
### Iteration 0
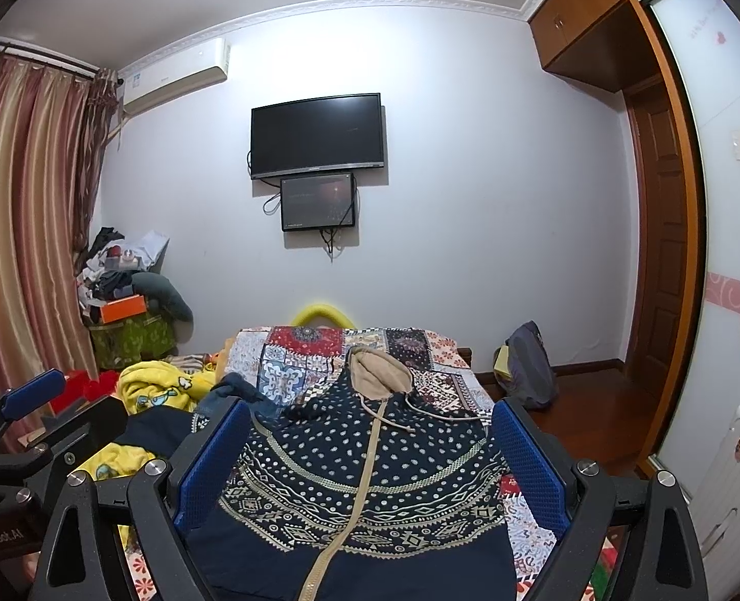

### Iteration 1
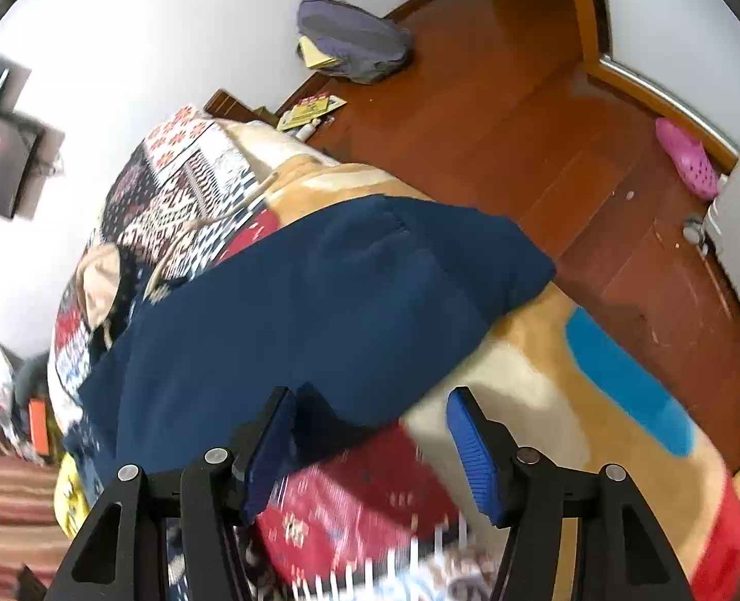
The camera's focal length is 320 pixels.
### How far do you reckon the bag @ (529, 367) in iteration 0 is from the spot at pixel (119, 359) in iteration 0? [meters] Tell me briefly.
Roughly 2.31 metres.

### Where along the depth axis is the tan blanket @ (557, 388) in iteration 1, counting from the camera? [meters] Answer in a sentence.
Its depth is about 0.11 metres.

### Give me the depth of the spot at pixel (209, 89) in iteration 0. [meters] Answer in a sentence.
I'd say 1.50 metres.

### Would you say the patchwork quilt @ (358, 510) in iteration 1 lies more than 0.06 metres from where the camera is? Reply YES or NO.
YES

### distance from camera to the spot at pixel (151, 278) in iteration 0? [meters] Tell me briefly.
About 1.51 metres.

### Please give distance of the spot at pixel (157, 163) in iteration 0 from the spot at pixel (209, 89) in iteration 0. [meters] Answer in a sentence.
It's about 0.59 metres.

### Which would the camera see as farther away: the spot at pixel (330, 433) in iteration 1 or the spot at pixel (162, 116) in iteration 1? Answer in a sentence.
That's the spot at pixel (162, 116) in iteration 1.

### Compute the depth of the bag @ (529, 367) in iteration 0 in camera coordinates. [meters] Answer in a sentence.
I'd estimate 1.53 metres.

